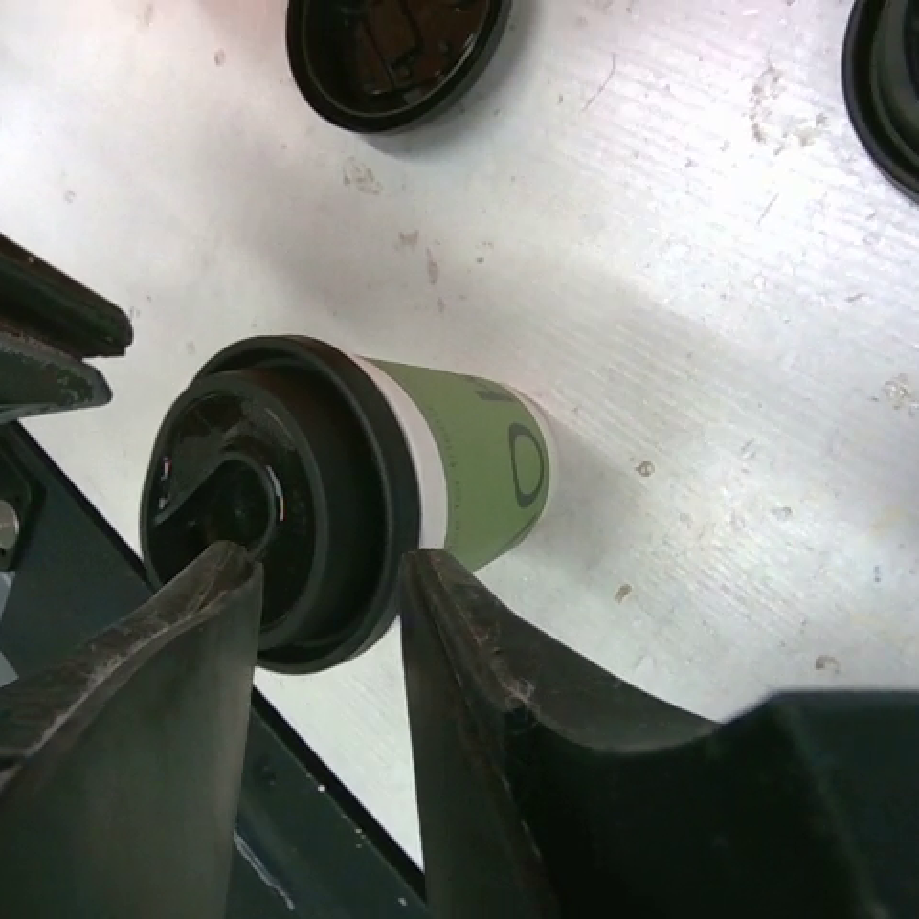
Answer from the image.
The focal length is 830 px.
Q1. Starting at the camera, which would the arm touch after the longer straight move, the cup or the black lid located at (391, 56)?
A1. the black lid

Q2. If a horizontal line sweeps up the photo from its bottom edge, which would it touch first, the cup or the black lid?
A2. the cup

